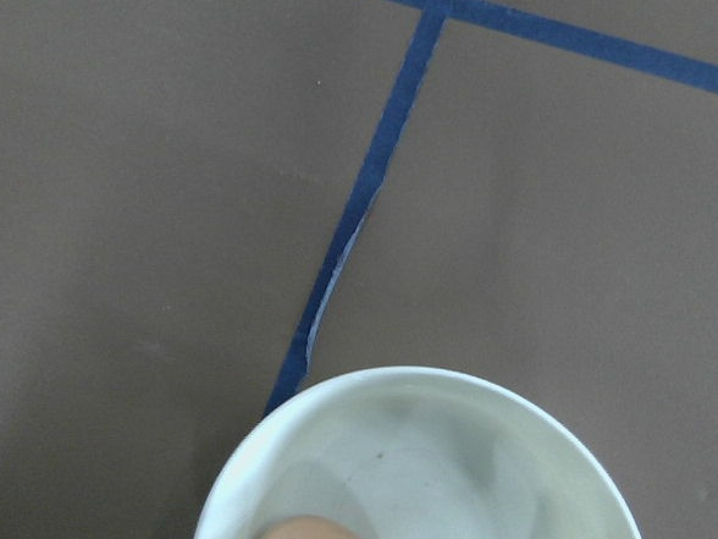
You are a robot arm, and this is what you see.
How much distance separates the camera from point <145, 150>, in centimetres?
22.7
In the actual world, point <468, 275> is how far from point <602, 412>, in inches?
2.5
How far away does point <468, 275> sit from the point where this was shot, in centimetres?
20.4
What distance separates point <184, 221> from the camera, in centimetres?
22.1
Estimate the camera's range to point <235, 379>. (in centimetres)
21.1
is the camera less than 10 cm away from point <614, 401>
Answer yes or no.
No.
